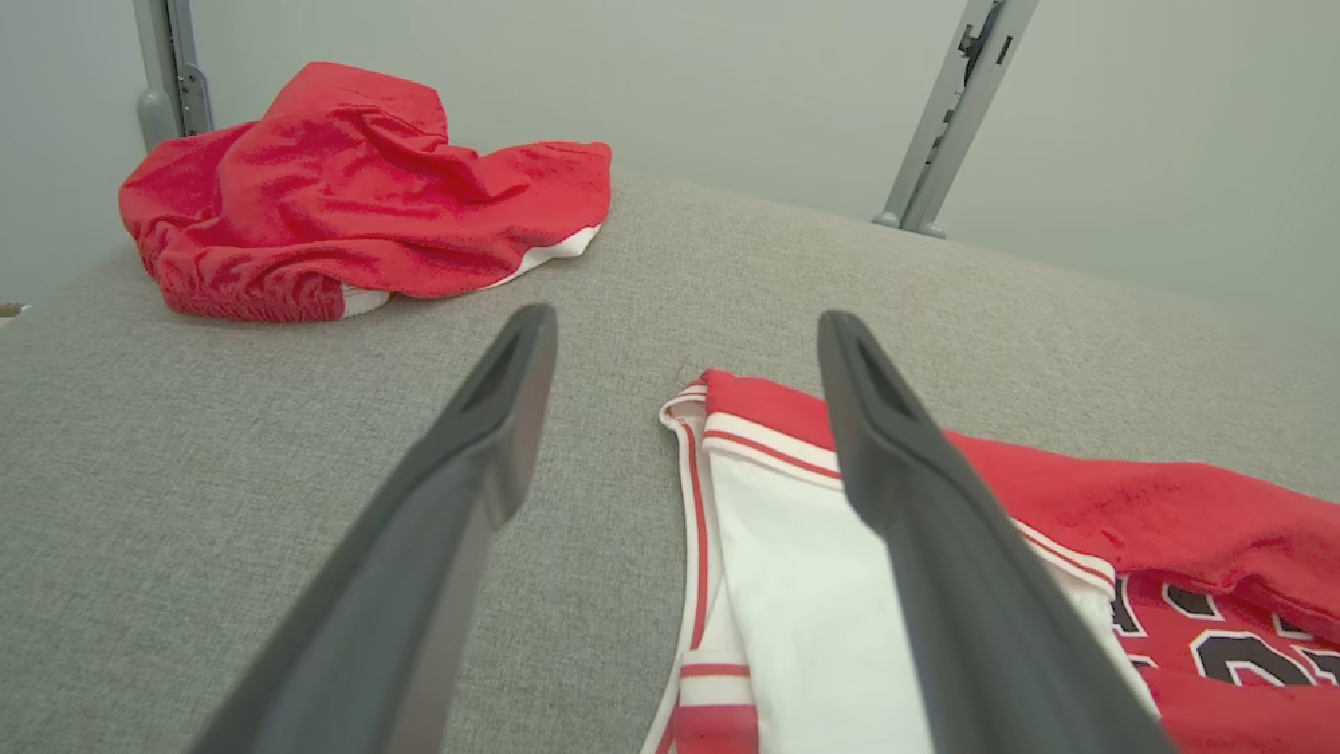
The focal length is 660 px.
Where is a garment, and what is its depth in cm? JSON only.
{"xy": [311, 211], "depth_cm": 31.4}
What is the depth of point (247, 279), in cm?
27.8
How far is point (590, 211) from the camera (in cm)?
42.5
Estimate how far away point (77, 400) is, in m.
0.250
